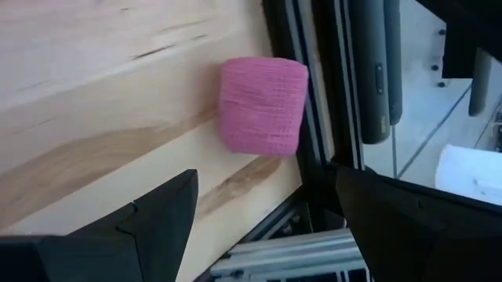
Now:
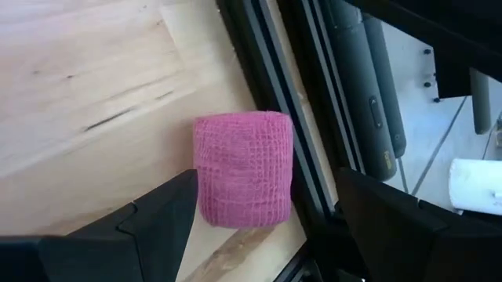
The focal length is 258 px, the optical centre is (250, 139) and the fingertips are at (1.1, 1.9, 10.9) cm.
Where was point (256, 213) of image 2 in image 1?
[271, 143]
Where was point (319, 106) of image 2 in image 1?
[329, 67]
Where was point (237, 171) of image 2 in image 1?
[258, 106]
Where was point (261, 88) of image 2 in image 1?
[281, 41]
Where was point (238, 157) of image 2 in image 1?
[260, 95]
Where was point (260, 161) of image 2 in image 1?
[279, 101]
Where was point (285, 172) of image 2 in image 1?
[298, 113]
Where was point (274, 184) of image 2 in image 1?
[288, 121]
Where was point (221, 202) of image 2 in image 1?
[242, 131]
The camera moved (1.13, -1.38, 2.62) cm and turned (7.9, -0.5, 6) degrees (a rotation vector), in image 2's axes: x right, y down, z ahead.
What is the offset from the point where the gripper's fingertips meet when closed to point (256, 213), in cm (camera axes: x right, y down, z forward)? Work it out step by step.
In image 1: (271, 143)
Lens distortion: small
Corrected for the turn = (271, 143) rotated by (-7.9, 0.5, -6) degrees = (276, 176)
Disparity in y = 176 - 213 = -37 px
Pixels from centre = 176 - 139 = 37 px
Depth = (focal length × move down - pixels from centre × move ahead) / disparity = (258 × (-1.38) - 37 × 2.62) / (-37) = (-356.04 - 96.94) / (-37) = -452.98 / (-37) = 12.2 cm
Right of the camera = (x - centre x) × depth / focal length = (256 - 250) × 12.2 / 258 = 0.3 cm
Down from the camera = (y - centre y) × depth / focal length = (213 - 139) × 12.2 / 258 = 3.5 cm
From the fingertips = (right, down, depth) - fingertips = (0.3, 3.5, 12.2) - (1.1, 1.9, 10.9) = (-0.8, 1.6, 1.3) cm
Between the fingers? no
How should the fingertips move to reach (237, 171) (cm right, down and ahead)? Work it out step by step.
In image 1: (258, 106)
Lens distortion: small
Corrected for the turn = (258, 106) rotated by (-7.9, 0.5, -6) degrees = (259, 141)
Disparity in y = 141 - 171 = -30 px
Pixels from centre = 141 - 139 = 2 px
Depth = (focal length × move down - pixels from centre × move ahead) / disparity = (258 × (-1.38) - 2 × 2.62) / (-30) = (-356.04 - 5.24) / (-30) = -361.28 / (-30) = 12.0 cm
Right of the camera = (x - centre x) × depth / focal length = (237 - 250) × 12.0 / 258 = -0.6 cm
Down from the camera = (y - centre y) × depth / focal length = (171 - 139) × 12.0 / 258 = 1.5 cm
From the fingertips = (right, down, depth) - fingertips = (-0.6, 1.5, 12.0) - (1.1, 1.9, 10.9) = (-1.7, -0.4, 1.1) cm
Between the fingers? maybe
